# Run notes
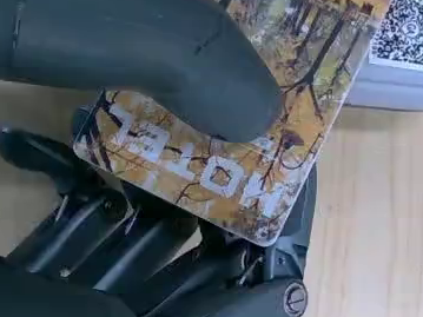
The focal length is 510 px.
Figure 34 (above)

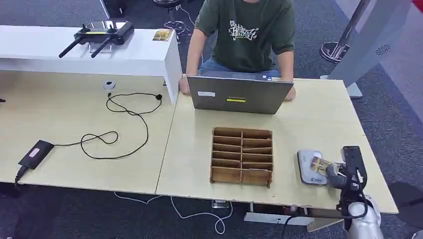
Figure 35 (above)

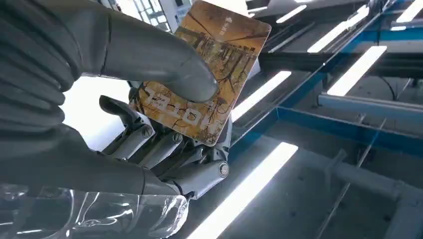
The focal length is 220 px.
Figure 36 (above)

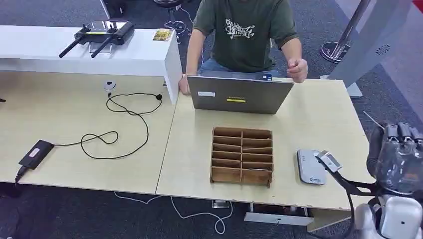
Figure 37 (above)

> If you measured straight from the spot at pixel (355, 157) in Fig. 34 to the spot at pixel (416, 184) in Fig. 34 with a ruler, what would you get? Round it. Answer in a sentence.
I get 3 cm.
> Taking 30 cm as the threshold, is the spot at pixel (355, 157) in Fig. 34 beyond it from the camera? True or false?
false
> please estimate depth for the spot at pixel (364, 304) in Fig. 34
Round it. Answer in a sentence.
I'd say 22 cm.
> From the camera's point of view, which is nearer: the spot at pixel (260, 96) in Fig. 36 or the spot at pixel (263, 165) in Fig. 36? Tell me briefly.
The spot at pixel (263, 165) in Fig. 36.
